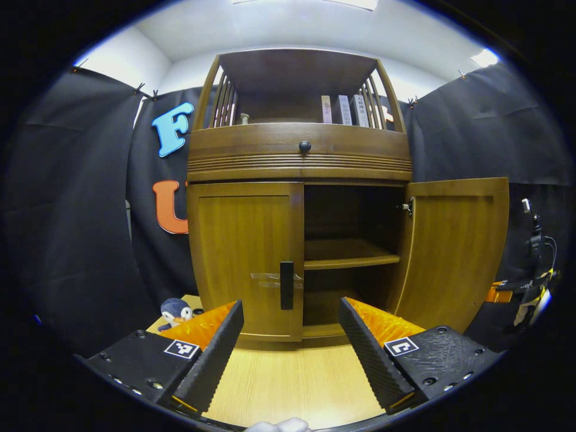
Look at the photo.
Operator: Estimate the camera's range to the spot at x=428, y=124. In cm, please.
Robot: 84.5
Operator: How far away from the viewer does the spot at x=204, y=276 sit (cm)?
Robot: 41.4
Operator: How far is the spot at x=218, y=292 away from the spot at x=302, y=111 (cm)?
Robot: 83.2
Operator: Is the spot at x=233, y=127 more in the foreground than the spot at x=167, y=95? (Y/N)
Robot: Y.
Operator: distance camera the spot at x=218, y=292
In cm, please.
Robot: 42.2
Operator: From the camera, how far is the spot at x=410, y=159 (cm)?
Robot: 38.8
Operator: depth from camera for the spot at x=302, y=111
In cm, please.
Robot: 73.0
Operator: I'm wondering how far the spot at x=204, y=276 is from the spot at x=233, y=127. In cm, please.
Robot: 40.4
